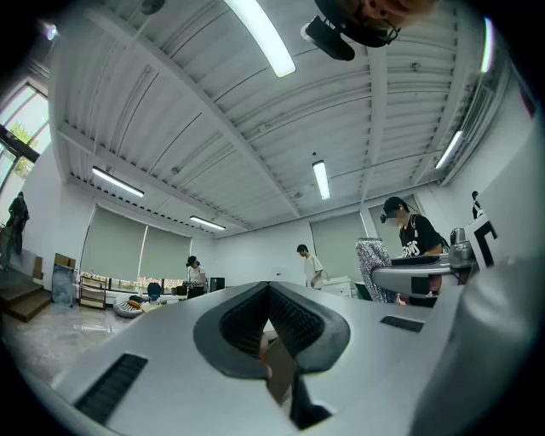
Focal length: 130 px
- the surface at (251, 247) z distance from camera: 4.22 m
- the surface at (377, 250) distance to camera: 0.14 m
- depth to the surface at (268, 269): 3.70 m
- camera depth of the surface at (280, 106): 1.22 m
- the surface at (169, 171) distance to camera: 1.88 m
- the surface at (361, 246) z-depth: 0.15 m
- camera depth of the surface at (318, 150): 1.83 m
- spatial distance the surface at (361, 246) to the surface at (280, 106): 1.70 m
